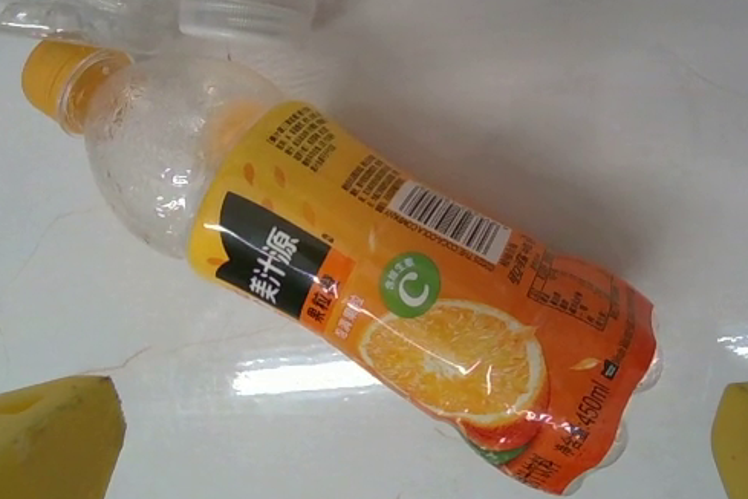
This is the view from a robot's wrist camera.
Q1. If you nudge a selection box from the orange juice bottle @ (514, 340) to the yellow cap @ (55, 65) on this image using arrow keys, do you press left or right?
A1. left

Q2. To pan the camera from the orange juice bottle @ (514, 340) toward the yellow cap @ (55, 65), which way should it not turn, left or right?
A2. right

